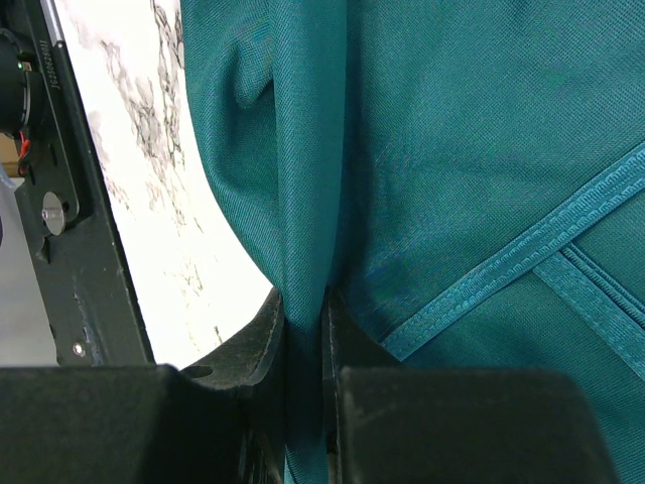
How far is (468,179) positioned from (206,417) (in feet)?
0.329

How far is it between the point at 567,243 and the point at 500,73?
1.97 inches

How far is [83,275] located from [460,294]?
0.260 m

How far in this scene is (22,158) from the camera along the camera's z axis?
0.277 metres

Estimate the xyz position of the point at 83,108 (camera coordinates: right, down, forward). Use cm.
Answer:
(-15.2, -8.5, 24.6)

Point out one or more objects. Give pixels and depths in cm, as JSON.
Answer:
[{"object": "napkin", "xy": [484, 151], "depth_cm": 11.3}]

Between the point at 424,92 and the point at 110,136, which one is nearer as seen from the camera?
the point at 424,92

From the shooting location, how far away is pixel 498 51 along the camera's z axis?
10.8 cm

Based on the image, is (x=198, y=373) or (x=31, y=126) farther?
(x=31, y=126)

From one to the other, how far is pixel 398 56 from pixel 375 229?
55mm

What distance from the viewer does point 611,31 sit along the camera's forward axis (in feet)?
0.308

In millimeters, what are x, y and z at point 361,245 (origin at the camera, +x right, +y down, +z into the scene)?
(13, 0, 139)

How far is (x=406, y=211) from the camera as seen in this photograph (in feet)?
0.426

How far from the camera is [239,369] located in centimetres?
7.6

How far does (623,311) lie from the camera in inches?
3.99

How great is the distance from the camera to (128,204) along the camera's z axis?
0.230m

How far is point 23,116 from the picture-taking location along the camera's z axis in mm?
254

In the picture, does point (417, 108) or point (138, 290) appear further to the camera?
point (138, 290)
